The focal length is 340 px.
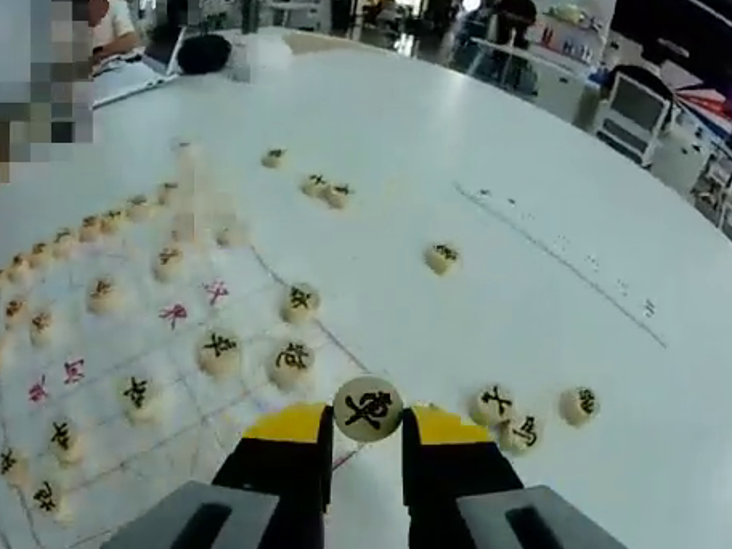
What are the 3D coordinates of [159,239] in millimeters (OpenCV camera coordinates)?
(-172, -26, 245)

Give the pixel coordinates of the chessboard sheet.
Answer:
(167,350)

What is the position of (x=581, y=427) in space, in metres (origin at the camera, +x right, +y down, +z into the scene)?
(0.141, 0.105, 0.175)

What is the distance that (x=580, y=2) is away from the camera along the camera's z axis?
213.0 centimetres

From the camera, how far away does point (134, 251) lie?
232mm

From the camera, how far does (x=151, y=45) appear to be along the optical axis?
62.1cm

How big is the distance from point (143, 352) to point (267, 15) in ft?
19.824

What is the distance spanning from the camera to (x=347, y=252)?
0.263m

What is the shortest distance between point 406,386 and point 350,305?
0.067m

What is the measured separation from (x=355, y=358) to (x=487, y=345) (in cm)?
8.9

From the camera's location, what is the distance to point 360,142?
0.404 metres

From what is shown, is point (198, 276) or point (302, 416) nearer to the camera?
point (302, 416)

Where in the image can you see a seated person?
(111,31)

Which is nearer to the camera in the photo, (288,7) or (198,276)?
(198,276)

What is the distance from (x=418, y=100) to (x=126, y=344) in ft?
1.968

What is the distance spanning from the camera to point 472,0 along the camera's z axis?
3592 millimetres

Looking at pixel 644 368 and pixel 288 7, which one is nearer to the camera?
pixel 644 368

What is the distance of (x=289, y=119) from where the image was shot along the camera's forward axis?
43.8 centimetres

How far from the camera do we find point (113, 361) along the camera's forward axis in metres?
0.166
